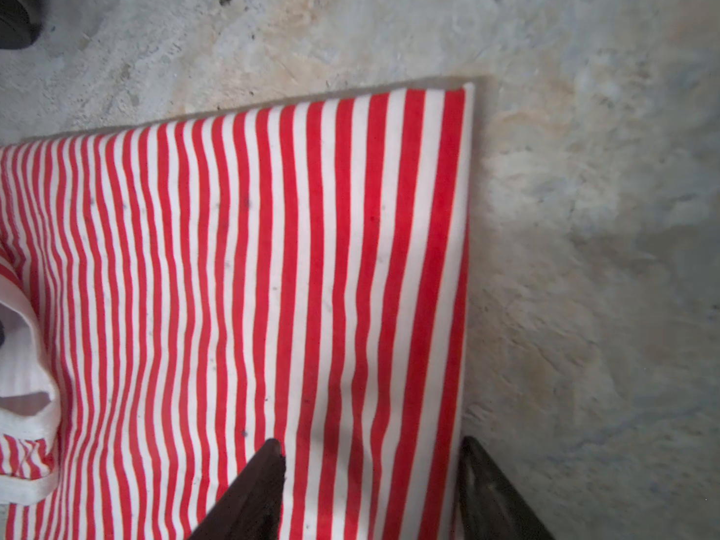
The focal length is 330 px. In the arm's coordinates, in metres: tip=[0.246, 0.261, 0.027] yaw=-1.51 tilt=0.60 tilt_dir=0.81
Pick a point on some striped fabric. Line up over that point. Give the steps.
Striped fabric: at (241, 255)
Spot straight below the gripper: (369, 444)
Offset right in the image: about -0.049 m
Offset up in the image: about 0.054 m
Image right, in the arm's axes = (cos(yaw), sin(yaw)) = (cos(-1.51), sin(-1.51)) = (0.061, -0.998)
Image up, in the arm's axes = (-sin(yaw), cos(yaw)) = (0.998, 0.061)
Move = offset right * image right + offset up * image up = -0.049 * (0.061, -0.998) + 0.054 * (0.998, 0.061) = (0.051, 0.052) m
Target = tip + move = (0.246, 0.261) + (0.051, 0.052) = (0.297, 0.313) m
Length of the move = sqrt(0.051^2 + 0.052^2) = 0.073 m
Lined up already (within 0.02 m)? 0.073 >= 0.02, so no
